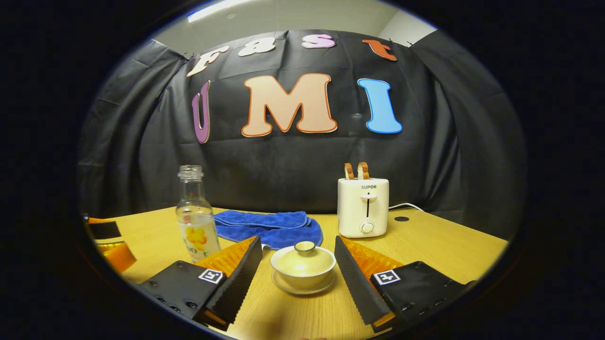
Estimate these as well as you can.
larger camera distance the teacup or the spot at x=276, y=148 - the spot at x=276, y=148
